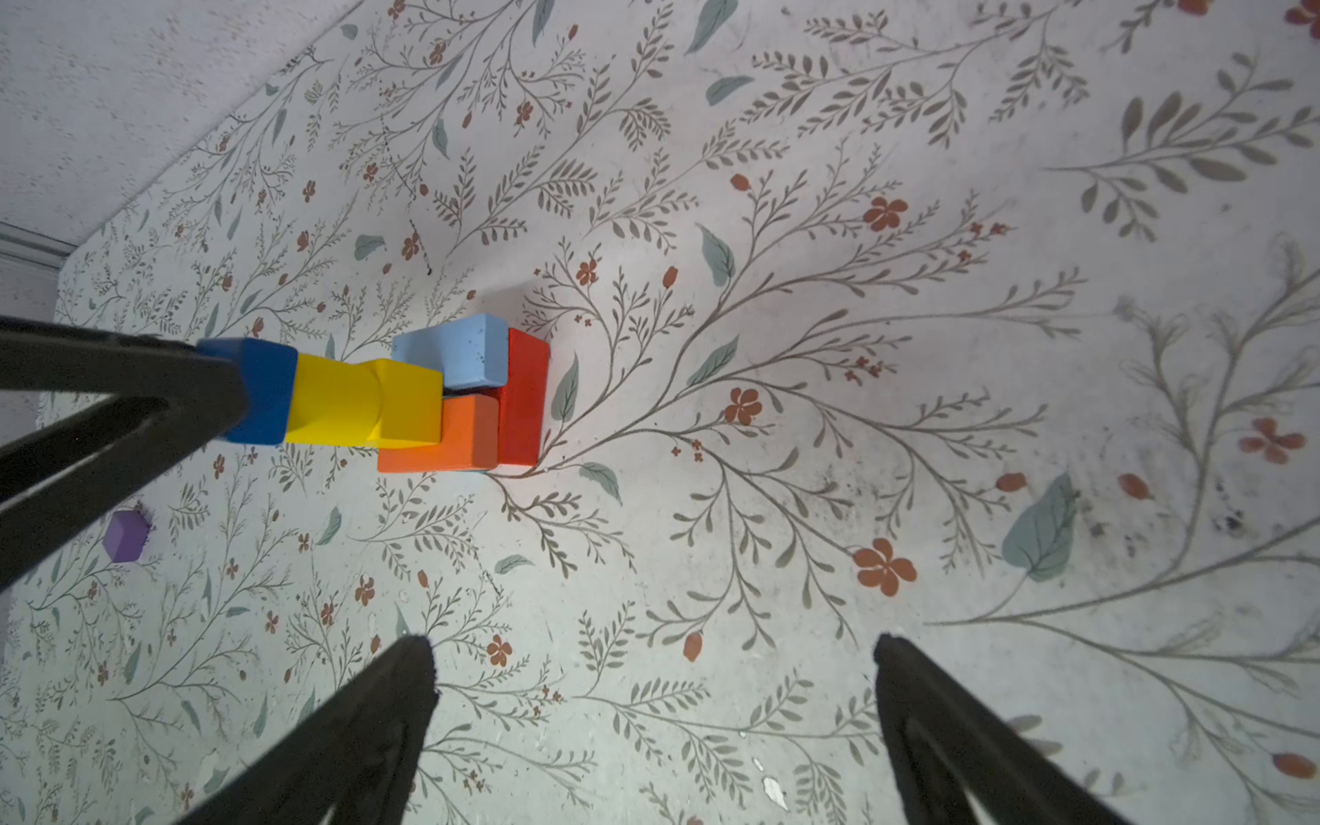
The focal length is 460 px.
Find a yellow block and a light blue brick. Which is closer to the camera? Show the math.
Yellow block: pixel (364, 399), depth ≈ 17.2 cm
Light blue brick: pixel (457, 349), depth ≈ 20.6 cm
Compare the depths: 17.2 < 20.6
Answer: yellow block
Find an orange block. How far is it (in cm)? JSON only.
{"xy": [471, 435], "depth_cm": 19.5}
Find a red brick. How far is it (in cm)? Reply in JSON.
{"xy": [526, 396], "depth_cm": 22.6}
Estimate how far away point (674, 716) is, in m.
0.188
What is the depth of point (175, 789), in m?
0.320
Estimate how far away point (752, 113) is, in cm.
21.4
